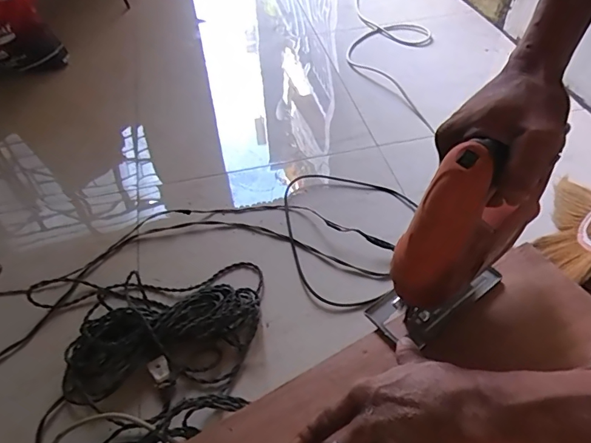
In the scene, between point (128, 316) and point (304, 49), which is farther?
point (304, 49)

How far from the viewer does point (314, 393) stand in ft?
1.310

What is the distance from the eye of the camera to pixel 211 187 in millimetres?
1019

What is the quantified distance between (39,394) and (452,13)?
1.611m

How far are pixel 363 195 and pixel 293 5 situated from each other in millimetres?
1947

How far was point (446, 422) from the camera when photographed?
292 millimetres

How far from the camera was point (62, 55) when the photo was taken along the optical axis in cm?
135.0

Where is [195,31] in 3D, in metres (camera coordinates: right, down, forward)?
(-0.462, -0.874, 2.046)

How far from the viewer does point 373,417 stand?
320mm

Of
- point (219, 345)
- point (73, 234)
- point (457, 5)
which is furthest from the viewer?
point (73, 234)

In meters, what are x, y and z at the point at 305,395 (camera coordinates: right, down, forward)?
(0.009, 0.155, 0.398)

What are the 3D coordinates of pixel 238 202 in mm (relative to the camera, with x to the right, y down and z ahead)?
(-126, -42, 986)

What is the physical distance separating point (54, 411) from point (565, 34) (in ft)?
2.720

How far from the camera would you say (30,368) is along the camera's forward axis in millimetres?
774

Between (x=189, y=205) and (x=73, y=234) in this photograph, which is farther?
(x=73, y=234)

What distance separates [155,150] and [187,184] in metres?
0.756

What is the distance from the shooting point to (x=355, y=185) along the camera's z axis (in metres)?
1.032

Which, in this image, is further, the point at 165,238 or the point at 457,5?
the point at 457,5

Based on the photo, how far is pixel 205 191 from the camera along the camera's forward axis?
1.013 m

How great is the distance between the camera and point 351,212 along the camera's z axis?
40.05 inches

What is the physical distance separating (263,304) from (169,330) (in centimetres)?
17.3

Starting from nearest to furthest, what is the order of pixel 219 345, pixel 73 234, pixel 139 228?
pixel 219 345 < pixel 139 228 < pixel 73 234

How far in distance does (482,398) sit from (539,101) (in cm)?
20.1
